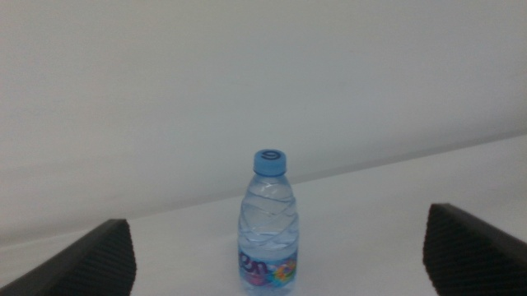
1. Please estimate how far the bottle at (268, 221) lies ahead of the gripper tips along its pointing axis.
Approximately 21.4 centimeters.
